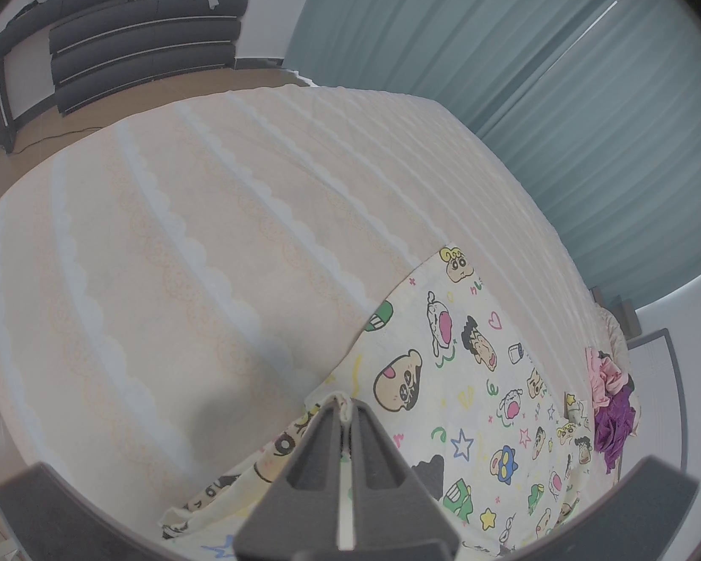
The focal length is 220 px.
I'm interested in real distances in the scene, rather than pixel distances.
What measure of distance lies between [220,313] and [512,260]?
45.1 centimetres

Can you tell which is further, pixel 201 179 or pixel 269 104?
pixel 269 104

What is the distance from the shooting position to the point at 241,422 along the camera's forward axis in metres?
0.10

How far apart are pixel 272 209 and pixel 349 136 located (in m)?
0.20

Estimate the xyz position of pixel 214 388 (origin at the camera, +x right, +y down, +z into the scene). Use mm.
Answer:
(-74, 59, 100)

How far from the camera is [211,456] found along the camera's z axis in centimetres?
8.2

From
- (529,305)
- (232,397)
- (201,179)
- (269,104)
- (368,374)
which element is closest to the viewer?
(232,397)

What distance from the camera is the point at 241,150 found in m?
0.19

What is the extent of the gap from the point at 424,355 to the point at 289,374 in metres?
0.10

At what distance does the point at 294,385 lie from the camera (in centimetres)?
12.1

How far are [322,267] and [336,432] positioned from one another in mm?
119

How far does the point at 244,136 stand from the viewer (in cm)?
20.1

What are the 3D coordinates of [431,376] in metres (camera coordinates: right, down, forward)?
(0.064, 0.075, 0.159)

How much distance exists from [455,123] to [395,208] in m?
0.88

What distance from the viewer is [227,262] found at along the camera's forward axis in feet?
0.45

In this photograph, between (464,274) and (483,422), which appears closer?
(483,422)

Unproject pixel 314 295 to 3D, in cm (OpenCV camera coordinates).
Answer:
(-2.6, 1.0, 15.4)

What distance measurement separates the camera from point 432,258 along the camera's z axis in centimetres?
22.6

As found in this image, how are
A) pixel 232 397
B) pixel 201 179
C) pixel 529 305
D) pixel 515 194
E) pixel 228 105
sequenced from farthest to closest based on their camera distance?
pixel 515 194 > pixel 529 305 > pixel 228 105 > pixel 201 179 > pixel 232 397

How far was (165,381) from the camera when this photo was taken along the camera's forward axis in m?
0.09

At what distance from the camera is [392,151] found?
12.75 inches

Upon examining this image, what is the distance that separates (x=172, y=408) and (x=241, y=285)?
84 millimetres
